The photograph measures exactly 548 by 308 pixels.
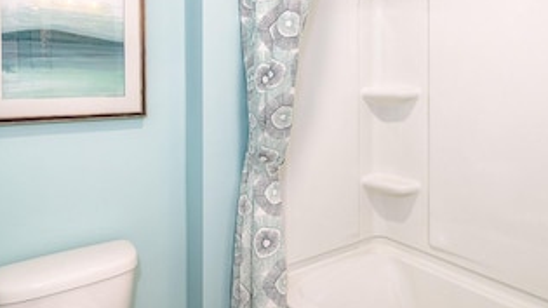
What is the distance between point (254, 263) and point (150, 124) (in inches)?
27.4

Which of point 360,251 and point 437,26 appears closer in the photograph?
point 437,26

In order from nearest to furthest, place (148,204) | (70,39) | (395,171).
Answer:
(70,39)
(148,204)
(395,171)

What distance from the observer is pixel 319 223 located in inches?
78.1

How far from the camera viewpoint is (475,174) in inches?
67.0

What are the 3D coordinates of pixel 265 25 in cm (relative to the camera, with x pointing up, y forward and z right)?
(46, 139, -3)

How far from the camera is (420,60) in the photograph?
189cm

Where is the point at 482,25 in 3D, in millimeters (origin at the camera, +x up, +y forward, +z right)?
(544, 1613, 885)

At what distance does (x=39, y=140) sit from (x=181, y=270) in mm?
769

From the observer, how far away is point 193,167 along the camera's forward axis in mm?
1639

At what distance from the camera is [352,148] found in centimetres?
206

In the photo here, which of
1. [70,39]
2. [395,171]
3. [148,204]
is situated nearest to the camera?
[70,39]

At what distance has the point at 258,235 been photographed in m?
1.47

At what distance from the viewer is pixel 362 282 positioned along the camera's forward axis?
1.94 metres

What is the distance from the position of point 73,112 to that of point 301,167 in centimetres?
100

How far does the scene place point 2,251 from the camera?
137cm

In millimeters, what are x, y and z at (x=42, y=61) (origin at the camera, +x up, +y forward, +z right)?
(310, 1351, -771)

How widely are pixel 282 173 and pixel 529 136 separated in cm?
102

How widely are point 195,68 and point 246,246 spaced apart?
0.73 m

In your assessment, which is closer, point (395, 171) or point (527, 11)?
point (527, 11)

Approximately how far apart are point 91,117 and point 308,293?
1157mm

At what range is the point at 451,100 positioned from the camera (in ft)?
5.80

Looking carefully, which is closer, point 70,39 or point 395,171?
point 70,39
